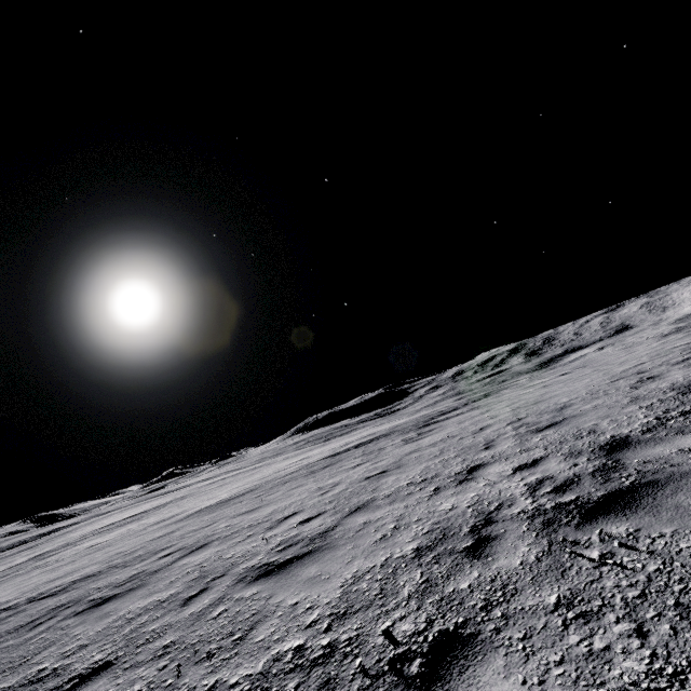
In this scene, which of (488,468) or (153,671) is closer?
(153,671)

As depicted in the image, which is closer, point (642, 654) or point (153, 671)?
point (642, 654)

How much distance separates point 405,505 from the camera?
5.49 meters

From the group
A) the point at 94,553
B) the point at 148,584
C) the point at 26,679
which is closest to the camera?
the point at 26,679

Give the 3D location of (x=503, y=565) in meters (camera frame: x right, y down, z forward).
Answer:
(1.39, 1.94, 3.04)

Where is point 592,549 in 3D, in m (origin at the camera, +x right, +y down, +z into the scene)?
(2.02, 1.66, 2.82)

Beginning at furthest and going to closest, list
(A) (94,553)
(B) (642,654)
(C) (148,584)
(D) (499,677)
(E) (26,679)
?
(A) (94,553), (C) (148,584), (E) (26,679), (D) (499,677), (B) (642,654)

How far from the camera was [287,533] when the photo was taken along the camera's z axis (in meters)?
6.32

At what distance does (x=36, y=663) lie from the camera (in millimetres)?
4723

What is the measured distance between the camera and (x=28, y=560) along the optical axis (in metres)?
22.3

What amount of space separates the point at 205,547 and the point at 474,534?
6320 millimetres

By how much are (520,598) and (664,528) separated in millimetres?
1308

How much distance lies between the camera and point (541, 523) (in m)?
3.47

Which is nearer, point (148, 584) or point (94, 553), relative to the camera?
point (148, 584)

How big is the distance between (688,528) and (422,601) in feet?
7.03

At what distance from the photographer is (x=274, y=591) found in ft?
13.8

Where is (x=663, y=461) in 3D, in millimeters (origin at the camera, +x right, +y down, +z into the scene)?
(3514, 1283, 3818)

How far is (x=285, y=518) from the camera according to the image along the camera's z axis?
753 cm

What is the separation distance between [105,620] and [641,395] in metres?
10.3

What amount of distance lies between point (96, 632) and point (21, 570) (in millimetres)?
19967

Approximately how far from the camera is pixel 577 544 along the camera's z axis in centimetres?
295

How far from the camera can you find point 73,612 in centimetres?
634

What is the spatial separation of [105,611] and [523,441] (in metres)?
7.97
